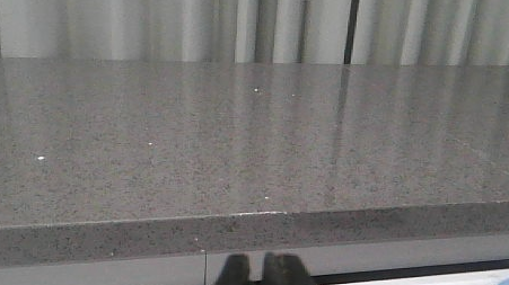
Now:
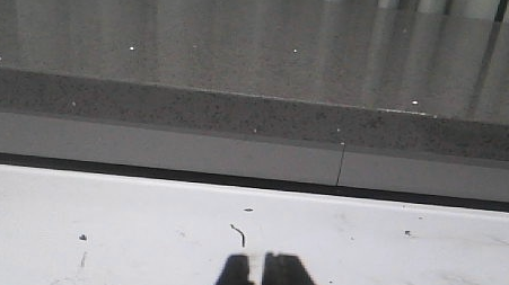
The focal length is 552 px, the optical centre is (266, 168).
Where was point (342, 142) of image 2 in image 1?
[202, 249]
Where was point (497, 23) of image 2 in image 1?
[345, 66]
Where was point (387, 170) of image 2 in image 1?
[250, 265]
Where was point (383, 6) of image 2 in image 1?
[239, 60]
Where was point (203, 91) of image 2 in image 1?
[50, 226]
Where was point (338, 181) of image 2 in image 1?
[205, 282]
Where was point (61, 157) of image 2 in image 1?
out of view
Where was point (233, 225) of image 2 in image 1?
out of view
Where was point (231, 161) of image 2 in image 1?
out of view
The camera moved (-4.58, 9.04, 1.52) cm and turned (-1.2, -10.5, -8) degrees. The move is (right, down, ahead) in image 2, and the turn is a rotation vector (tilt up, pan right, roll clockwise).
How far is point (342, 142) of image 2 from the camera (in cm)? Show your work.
In image 1: (202, 249)
Lens distortion: small
Without the rotation = (202, 249) rotated by (1.2, 10.5, 8) degrees = (293, 234)
Disparity in y = 234 − 142 = 92 px
Pixels from centre = 234 − 168 = 66 px
Depth = (focal length × move down − pixels from centre × move ahead) ÷ disparity = (552 × 9.04 − 66 × 1.52) ÷ 92 = (4990.08 − 100.32) ÷ 92 = 4889.76 ÷ 92 = 53.1 cm
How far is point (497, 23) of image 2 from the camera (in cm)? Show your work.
In image 1: (345, 66)
Lens distortion: small
Without the rotation = (345, 66) rotated by (1.2, 10.5, 8) degrees = (468, 69)
Disparity in y = 69 − 23 = 46 px
Pixels from centre = 69 − 168 = -99 px
Depth = (focal length × move down − pixels from centre × move ahead) ÷ disparity = (552 × 9.04 − (-99) × 1.52) ÷ 46 = (4990.08 − (-150.48)) ÷ 46 = 5140.56 ÷ 46 = 111.8 cm
